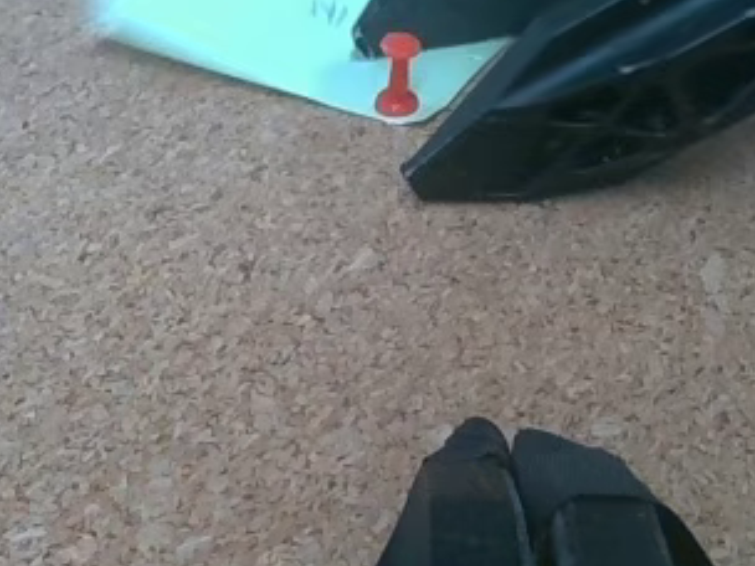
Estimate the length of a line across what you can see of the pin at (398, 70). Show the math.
Actual size ≈ 1.4 cm
Edge pixels: (396, 118), (400, 33)
Size in the image = √((400 − 396)² + (118 − 33)²) = 85 px
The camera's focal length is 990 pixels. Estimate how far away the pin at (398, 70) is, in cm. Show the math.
Distance = focal length × actual size ÷ size in the image = 990 × 1.4 ÷ 85 = 16.3 cm
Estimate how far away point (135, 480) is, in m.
0.115
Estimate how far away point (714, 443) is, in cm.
11.4
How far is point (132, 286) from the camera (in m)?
0.140
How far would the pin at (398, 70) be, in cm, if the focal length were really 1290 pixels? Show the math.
Distance = focal length × actual size ÷ size in the image = 1290 × 1.4 ÷ 85 = 21.2 cm
